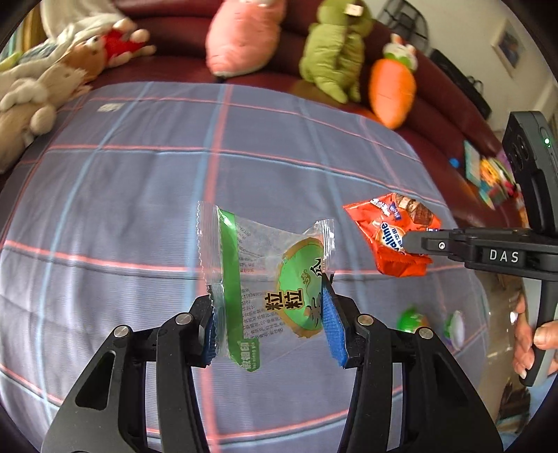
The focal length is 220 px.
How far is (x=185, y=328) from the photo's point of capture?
0.223ft

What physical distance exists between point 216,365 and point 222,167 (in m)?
0.213

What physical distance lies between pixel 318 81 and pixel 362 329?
0.802 m

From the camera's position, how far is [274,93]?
15.99 inches

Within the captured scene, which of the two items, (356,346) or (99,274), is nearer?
(356,346)

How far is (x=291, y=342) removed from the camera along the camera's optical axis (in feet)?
0.311

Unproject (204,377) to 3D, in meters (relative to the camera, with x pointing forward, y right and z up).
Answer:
(0.130, -0.053, -0.118)

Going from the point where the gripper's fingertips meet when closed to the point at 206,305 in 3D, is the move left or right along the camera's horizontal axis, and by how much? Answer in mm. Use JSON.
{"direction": "left", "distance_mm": 29}

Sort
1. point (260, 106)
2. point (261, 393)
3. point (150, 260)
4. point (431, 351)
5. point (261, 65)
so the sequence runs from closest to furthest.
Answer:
point (431, 351)
point (261, 393)
point (150, 260)
point (260, 106)
point (261, 65)

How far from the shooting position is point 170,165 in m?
0.230

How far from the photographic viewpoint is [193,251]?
0.607ft

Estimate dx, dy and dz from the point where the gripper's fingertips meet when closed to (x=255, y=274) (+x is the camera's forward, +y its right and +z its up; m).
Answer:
(-0.036, -0.008, 0.013)

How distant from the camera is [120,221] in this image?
0.176 meters

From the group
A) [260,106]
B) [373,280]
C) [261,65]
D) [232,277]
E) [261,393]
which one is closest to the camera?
[232,277]

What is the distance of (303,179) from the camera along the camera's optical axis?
0.278 m

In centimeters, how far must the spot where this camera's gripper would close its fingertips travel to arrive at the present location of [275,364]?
8.3

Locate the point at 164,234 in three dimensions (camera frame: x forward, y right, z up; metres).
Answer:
(0.185, -0.103, -0.008)

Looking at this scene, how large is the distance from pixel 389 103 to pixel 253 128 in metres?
0.746

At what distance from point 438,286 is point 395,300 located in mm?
116

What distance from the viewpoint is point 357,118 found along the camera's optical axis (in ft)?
1.527

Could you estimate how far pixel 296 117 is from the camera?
0.372 metres

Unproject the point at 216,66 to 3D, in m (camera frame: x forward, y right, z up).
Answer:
(0.547, -0.190, 0.533)

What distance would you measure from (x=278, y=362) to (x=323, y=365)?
0.043m

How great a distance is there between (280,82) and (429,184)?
0.557 metres

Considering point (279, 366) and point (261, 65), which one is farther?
point (261, 65)

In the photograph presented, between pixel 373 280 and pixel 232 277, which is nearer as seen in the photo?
pixel 232 277

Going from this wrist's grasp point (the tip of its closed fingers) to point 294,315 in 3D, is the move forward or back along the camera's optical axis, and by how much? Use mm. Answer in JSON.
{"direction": "back", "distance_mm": 36}
